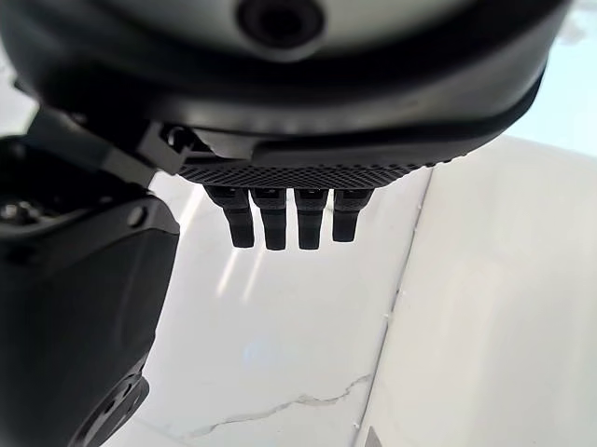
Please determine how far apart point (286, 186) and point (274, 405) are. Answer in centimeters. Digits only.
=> 58.4
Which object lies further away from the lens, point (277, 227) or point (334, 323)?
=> point (334, 323)
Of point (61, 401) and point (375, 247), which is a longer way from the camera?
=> point (375, 247)
